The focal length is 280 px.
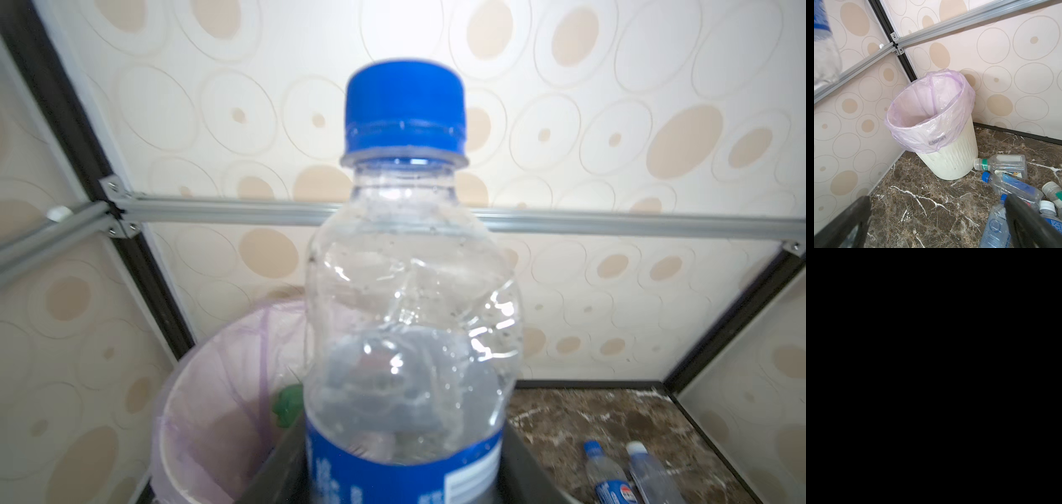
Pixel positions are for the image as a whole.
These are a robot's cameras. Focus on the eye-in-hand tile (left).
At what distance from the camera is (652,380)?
29.63 inches

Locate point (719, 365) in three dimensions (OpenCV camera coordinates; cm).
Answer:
(74.4, 24.7, 65.4)

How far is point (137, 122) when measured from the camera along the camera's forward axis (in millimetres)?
399

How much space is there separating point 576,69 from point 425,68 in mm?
434

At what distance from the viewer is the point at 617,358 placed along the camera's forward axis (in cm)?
71.3

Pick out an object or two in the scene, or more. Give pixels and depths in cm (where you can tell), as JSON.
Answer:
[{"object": "bin", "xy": [172, 393], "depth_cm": 32.6}, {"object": "clear plastic bottle", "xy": [410, 305]}]

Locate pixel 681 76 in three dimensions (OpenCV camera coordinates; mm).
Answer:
(386, -226, 386)

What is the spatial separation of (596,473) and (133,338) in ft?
2.896

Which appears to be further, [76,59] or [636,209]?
[636,209]

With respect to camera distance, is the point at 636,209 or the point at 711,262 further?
the point at 711,262

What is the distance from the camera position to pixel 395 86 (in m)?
0.067

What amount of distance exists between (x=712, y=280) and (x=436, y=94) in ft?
2.715

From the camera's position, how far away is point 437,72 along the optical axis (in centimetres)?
6.4

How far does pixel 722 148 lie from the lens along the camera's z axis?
44.0 cm

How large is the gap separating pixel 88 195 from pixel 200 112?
0.211 m

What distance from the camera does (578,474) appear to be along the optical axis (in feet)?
1.803

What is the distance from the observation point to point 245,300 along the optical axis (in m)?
0.582

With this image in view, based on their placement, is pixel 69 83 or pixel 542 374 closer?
pixel 69 83
